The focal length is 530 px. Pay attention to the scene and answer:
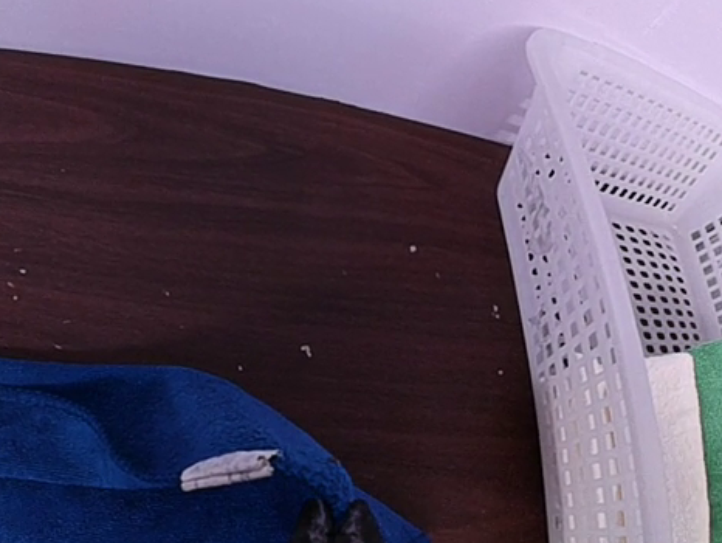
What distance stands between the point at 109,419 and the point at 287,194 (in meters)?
0.14

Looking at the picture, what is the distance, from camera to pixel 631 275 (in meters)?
0.35

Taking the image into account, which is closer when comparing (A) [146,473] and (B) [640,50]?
(A) [146,473]

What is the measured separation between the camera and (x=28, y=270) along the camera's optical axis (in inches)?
8.08

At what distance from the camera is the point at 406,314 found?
0.878 feet

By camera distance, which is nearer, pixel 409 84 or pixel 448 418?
pixel 448 418

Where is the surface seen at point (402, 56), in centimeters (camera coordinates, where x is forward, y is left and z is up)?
(28.9, -2.5, 12.5)

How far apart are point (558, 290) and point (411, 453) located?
0.335ft

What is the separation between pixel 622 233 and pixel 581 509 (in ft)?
0.73

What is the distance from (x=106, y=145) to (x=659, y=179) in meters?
0.37

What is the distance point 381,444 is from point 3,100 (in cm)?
27.0

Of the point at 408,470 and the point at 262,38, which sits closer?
the point at 408,470

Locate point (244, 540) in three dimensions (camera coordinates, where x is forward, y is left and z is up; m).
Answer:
(0.191, 0.046, -0.109)

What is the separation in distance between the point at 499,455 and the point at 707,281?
24.5cm

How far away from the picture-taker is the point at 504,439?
25.6cm

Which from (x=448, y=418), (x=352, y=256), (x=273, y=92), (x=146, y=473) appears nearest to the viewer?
(x=146, y=473)

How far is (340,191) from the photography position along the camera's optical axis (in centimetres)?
28.7

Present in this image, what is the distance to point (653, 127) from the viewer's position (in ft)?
1.02

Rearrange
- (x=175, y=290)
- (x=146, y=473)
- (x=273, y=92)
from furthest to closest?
(x=273, y=92) → (x=175, y=290) → (x=146, y=473)

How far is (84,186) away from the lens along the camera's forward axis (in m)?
0.23

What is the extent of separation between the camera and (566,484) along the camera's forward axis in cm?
22.0

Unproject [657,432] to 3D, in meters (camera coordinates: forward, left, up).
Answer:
(0.157, -0.102, -0.056)

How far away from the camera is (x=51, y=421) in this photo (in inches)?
7.03
